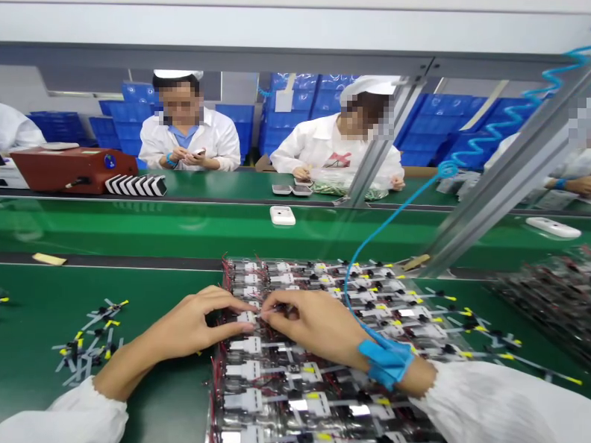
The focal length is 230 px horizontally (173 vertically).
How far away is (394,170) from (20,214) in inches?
60.80

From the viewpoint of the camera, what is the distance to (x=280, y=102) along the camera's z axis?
2.664 meters

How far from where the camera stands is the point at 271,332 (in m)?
0.307

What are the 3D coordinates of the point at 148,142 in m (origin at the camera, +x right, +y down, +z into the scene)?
(-0.719, -0.519, 1.008)

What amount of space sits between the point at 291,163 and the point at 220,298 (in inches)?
37.39

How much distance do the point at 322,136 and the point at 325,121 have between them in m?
0.076

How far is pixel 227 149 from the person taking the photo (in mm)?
1101

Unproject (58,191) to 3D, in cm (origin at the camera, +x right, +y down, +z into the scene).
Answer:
(-76.9, -12.6, 59.8)

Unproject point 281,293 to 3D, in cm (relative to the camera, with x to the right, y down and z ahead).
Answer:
(-1.8, 11.3, 29.1)

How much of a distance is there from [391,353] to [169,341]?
208 mm

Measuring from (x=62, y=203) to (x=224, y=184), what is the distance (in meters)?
0.726

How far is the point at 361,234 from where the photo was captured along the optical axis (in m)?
0.927

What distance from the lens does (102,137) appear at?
2.793 metres

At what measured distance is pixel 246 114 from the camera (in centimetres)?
313.9

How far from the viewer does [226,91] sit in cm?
425.9

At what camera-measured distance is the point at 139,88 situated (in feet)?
8.904

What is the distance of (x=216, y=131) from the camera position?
1.026m
